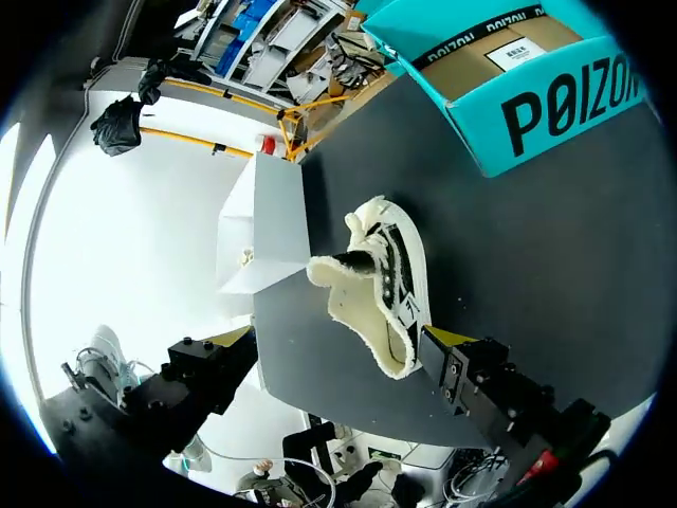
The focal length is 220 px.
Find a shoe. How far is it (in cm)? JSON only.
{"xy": [377, 280], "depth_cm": 23.8}
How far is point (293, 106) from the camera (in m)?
1.98
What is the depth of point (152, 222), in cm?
117.6
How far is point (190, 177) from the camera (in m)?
1.45
